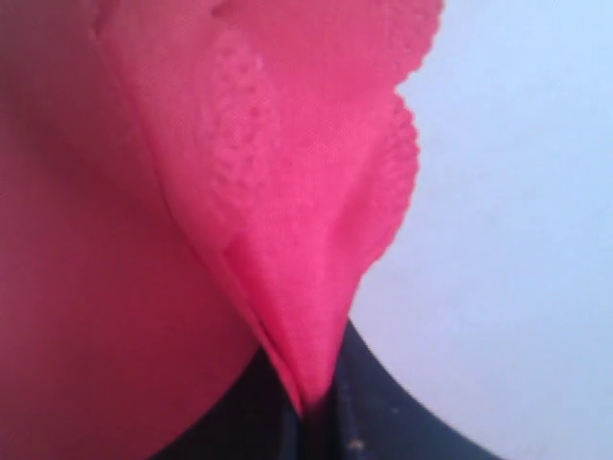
Operator: So how far away from us is pixel (463,160) in this picture? Report lengths in meters.
Robot: approximately 0.158 meters
Operator: distance from camera to pixel (483,267)? Report lengths in meters.
Robot: approximately 0.163 meters
Operator: Please report the distance between the lens and pixel (489,428). Report lengths in meters.
Robot: approximately 0.170 meters
Operator: How far off is pixel (411,239) from whoever took this picture? Report lengths in meters.
Robot: approximately 0.163 meters
Operator: How far is pixel (571,190) from me, looking through this camera? Report lengths in meters.
Robot: approximately 0.157 meters
Operator: Estimate the distance between the camera and pixel (429,263). Report lengths in meters.
Robot: approximately 0.164 meters
